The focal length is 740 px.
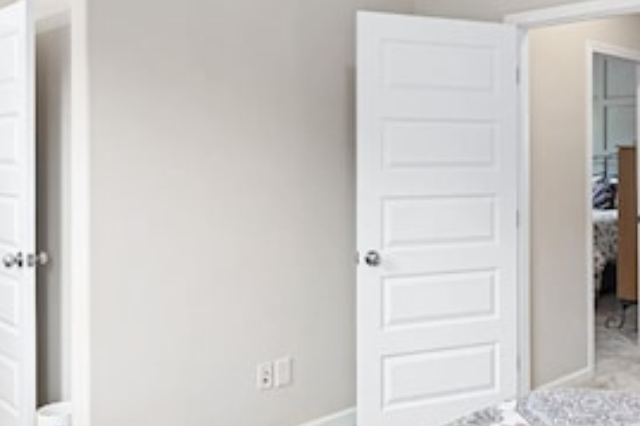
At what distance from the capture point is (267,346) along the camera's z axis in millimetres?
3558

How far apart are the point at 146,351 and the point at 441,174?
144 cm

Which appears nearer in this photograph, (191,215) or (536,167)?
(191,215)

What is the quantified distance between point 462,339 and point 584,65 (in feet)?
6.03

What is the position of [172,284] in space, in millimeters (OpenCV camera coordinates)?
(-567, 286, 3260)

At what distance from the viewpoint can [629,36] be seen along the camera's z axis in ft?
14.9

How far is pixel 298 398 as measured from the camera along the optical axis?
3.68 m

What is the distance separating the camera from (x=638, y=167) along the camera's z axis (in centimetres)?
480

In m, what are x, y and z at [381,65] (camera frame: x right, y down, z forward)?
(0.29, -0.67, 3.37)

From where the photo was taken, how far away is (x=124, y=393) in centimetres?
316

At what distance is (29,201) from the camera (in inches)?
137

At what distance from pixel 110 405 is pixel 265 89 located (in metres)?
1.44

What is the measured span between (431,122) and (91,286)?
155 centimetres

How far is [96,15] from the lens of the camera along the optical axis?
301cm

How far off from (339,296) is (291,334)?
317mm

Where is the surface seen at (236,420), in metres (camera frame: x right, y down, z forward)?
(-0.33, 0.91, 3.48)

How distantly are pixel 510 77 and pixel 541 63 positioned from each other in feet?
1.68

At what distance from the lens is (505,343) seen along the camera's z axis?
11.8 feet

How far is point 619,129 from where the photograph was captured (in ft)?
25.3
